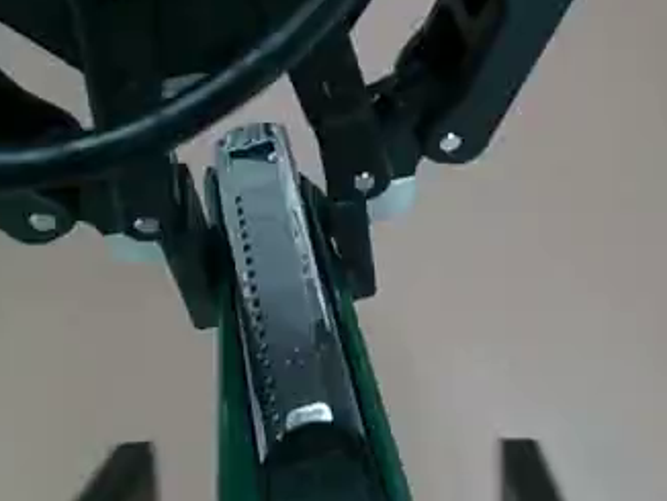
spatial distance the surface at (254, 385) to the surface at (498, 311) (mm)	475
range to the surface at (5, 373) (mm)	589
the surface at (197, 3) camera range (mm)	112
range the surface at (197, 3) to the surface at (643, 138) (mm)	557
sensor-to-surface at (643, 138) distance (mm)	600
the surface at (43, 471)–the surface at (5, 373) distance (mm)	75
camera proximity the surface at (43, 471) vs the surface at (246, 275)	surface at (246, 275)
